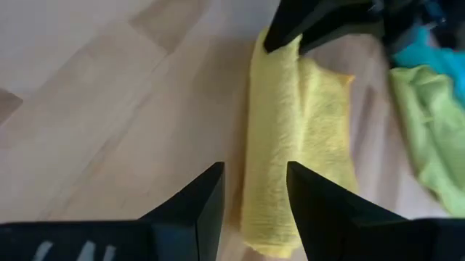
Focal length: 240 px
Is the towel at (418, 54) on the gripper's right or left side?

right

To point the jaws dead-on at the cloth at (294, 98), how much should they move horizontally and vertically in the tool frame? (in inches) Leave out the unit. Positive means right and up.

1.1, 0.9

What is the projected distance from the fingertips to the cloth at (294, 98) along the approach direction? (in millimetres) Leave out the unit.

54

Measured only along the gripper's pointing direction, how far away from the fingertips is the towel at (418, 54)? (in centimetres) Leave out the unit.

20.2

